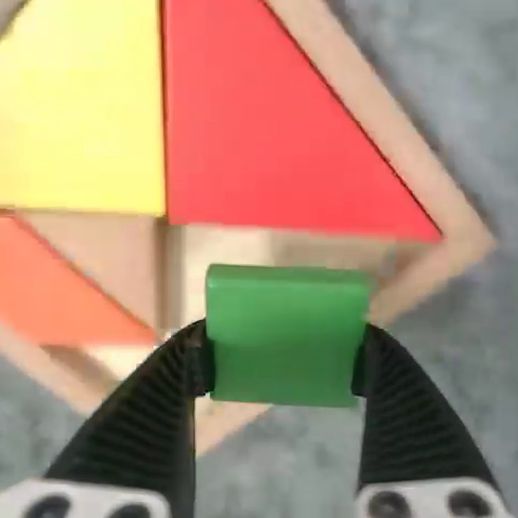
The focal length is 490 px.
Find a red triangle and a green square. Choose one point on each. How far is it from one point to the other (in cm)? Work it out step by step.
Red triangle: pixel (266, 151), depth ≈ 11.3 cm
Green square: pixel (286, 327), depth ≈ 11.1 cm
Offset across the image ≈ 4.1 cm
Depth offset = 11.3 - 11.1 = 0.2 cm
Distance = √(offset across the image² + depth offset²) = √(4.1² + 0.2²) = 4.1 cm
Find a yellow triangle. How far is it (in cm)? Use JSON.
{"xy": [55, 118], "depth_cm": 10.9}
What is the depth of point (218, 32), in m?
0.104
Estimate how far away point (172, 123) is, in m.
0.110
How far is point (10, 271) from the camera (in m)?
0.121
